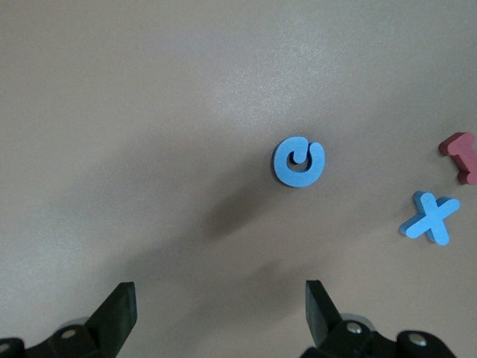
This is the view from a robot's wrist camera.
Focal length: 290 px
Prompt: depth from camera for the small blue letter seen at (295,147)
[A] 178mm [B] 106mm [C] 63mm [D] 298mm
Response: [A]

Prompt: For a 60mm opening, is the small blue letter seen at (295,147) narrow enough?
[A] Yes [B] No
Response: [A]

